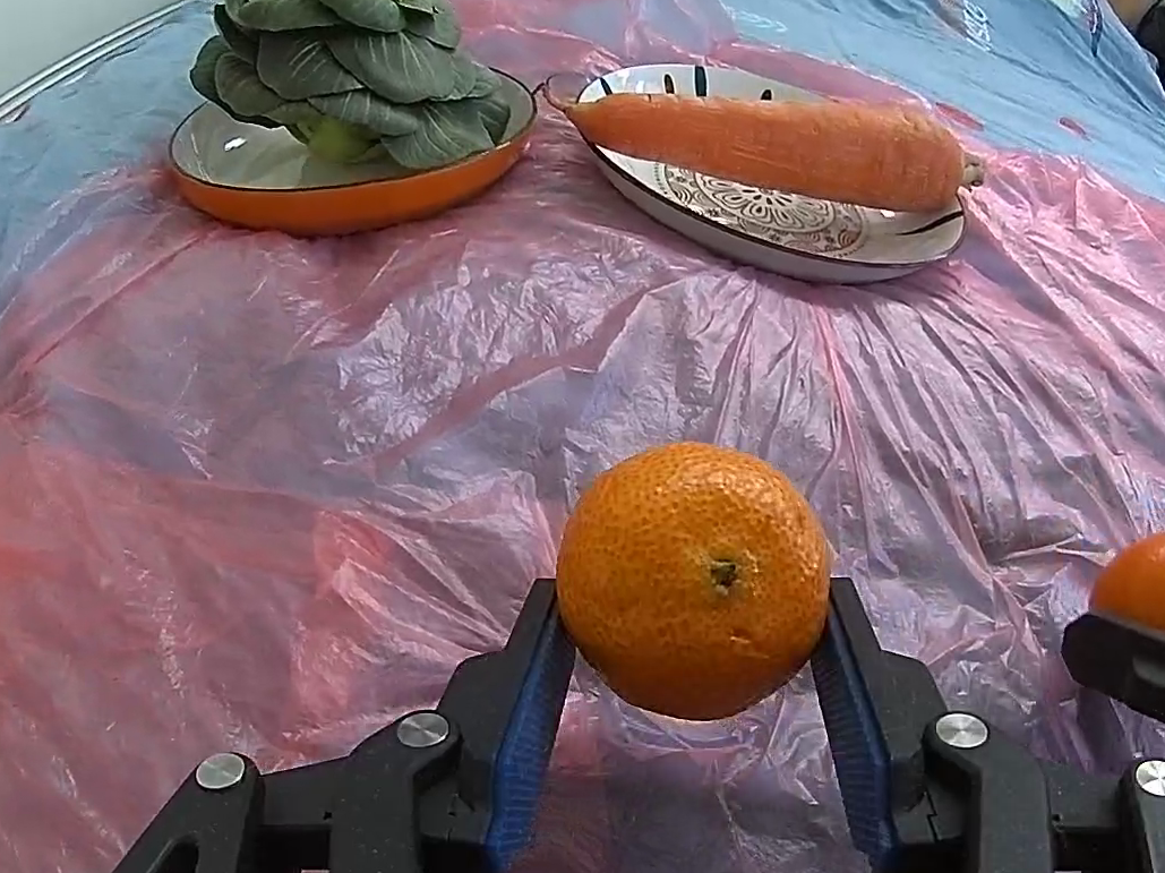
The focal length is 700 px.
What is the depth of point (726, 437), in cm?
18.5
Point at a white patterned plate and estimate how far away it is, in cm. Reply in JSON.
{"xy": [773, 219], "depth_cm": 27.4}
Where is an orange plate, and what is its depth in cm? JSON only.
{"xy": [301, 194], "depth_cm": 20.5}
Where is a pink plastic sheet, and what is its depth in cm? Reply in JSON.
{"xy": [226, 490], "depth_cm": 13.3}
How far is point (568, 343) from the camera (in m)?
0.193
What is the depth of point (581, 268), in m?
0.220
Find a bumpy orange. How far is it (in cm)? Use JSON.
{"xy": [692, 562], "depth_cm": 9.4}
